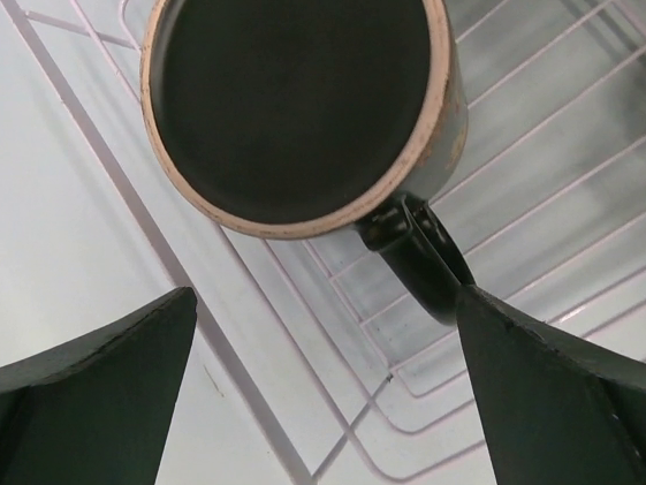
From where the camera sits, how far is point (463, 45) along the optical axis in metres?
0.240

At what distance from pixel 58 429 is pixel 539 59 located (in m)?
0.252

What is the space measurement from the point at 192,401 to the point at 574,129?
0.288 m

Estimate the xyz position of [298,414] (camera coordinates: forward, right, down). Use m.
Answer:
(0.286, -0.015, 0.109)

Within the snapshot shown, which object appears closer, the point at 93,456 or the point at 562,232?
the point at 93,456

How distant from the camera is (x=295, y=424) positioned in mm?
287

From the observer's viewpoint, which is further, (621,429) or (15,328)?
(15,328)

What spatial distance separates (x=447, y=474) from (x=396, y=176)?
204mm

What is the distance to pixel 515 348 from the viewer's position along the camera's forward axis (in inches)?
3.92

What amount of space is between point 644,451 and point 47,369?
3.81 inches

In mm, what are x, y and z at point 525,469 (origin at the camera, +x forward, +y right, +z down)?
(95, 44, 49)

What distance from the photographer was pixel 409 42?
0.419 ft

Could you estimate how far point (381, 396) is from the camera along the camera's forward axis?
0.267 m

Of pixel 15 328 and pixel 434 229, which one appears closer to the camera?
pixel 434 229

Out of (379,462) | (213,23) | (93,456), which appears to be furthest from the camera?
(379,462)

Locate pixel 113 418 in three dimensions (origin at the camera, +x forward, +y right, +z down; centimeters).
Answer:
(9.6, -4.5, 3.8)

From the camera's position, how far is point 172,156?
0.159 m

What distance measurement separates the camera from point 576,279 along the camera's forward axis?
22.9 centimetres

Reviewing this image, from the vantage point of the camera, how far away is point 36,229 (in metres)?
0.353

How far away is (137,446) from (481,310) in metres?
0.094

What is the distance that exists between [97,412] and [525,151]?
0.224 m

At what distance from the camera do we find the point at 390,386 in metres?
0.265

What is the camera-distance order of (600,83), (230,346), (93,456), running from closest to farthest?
1. (93,456)
2. (600,83)
3. (230,346)
